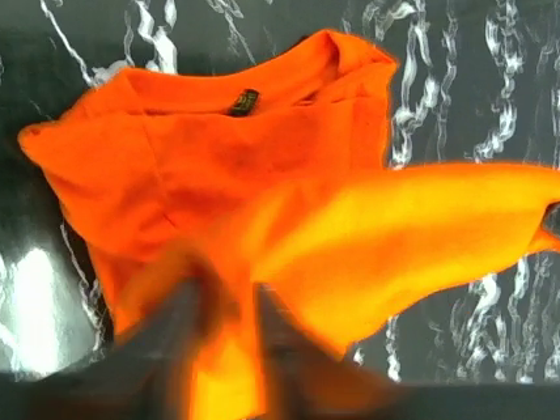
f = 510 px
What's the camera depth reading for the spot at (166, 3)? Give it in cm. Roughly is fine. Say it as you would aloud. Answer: twenty-seven centimetres
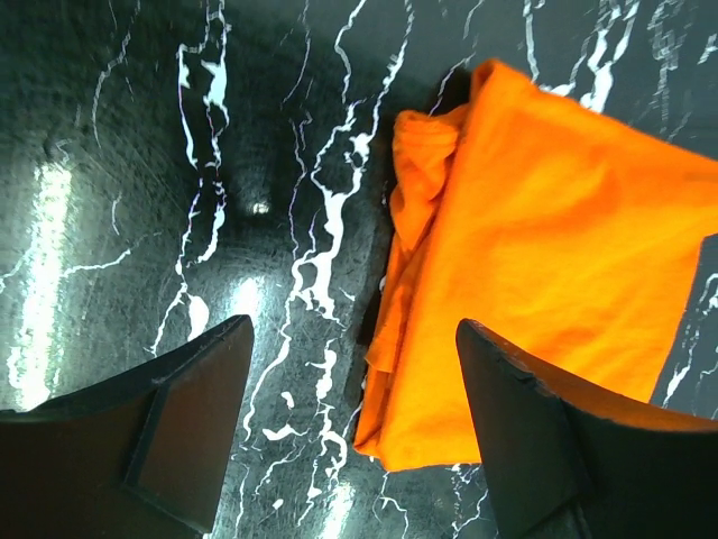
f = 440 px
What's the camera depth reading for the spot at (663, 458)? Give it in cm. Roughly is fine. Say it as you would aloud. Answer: five centimetres
